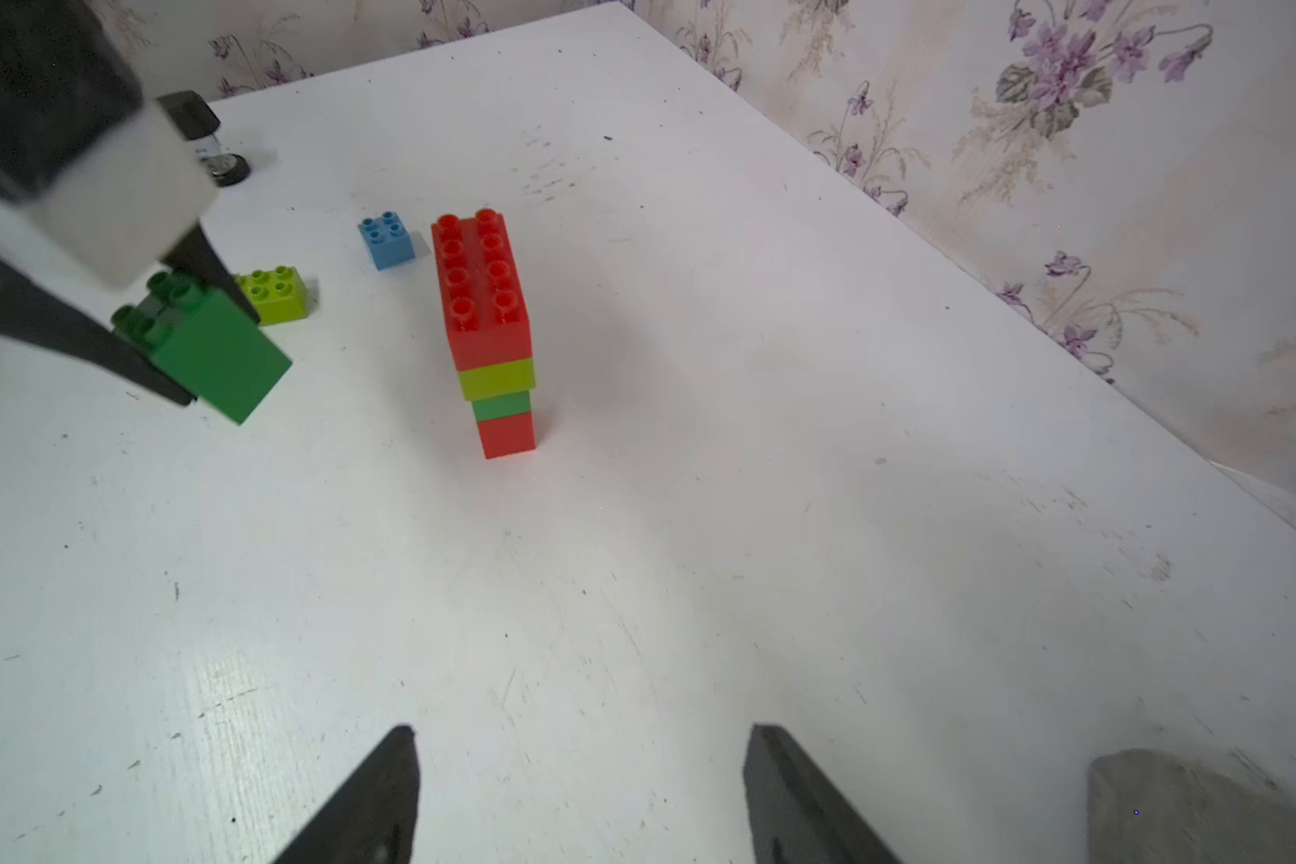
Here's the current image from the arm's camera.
Prompt: in the image, relative to the toy block tower at (492,337), is the lime green studded brick at (275,295) left or right?
Response: Left

Prompt: In this gripper camera view, is the toy block tower at (492,337) too wide to fit between fingers that open to 5 cm? Return a boolean.
Response: False

Prompt: With respect to the camera, is the toy block tower at (492,337) moved farther or closer when it's brought to the lime green studded brick at (275,295)?
Response: Farther

Prompt: For the small blue studded brick at (387,241) to end up horizontally centred in the image, which way sideways does it need to move?
Response: Right

Prompt: Is the toy block tower at (492,337) farther from or closer to the camera than the small blue studded brick at (387,241)? State which.
Response: Closer

